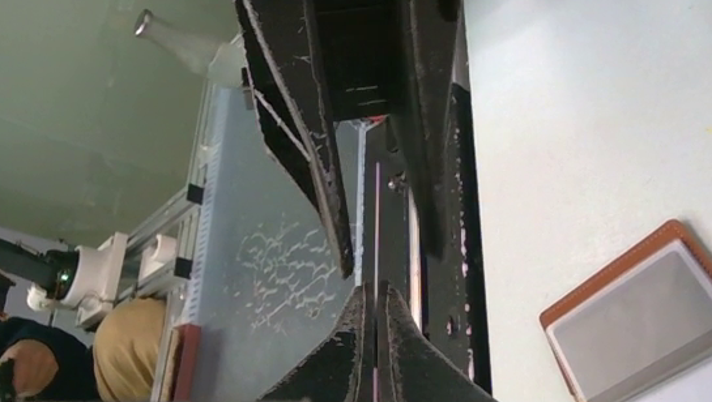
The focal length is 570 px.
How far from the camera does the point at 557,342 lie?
0.330 metres

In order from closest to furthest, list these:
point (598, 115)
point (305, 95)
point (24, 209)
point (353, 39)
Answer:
point (305, 95) < point (353, 39) < point (598, 115) < point (24, 209)

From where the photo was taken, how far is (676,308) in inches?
11.19

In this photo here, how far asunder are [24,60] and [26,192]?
0.541 meters

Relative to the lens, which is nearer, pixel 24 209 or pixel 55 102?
pixel 55 102

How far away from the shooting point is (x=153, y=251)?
0.939 metres

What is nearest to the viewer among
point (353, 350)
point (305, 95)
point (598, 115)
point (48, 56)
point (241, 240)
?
point (353, 350)

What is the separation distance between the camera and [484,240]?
1.369ft

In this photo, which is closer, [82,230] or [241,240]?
[241,240]

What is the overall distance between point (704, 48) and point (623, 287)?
15.3cm

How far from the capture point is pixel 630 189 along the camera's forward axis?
338 millimetres

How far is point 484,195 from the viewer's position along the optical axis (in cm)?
43.3

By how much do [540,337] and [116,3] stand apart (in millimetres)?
1312

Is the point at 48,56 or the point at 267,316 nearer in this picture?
the point at 267,316

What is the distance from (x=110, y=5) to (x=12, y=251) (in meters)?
0.660

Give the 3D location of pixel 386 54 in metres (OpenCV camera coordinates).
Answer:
(0.011, -0.053, 0.206)

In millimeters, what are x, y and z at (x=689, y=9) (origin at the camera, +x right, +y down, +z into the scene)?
(210, -120, 349)

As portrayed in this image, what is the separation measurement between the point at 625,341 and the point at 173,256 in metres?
0.740

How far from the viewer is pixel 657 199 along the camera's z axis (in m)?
0.323

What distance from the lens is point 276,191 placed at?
69.7 centimetres

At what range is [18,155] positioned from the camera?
1680mm

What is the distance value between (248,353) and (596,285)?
0.412 m

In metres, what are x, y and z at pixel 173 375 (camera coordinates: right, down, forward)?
(-0.223, 0.213, 0.686)
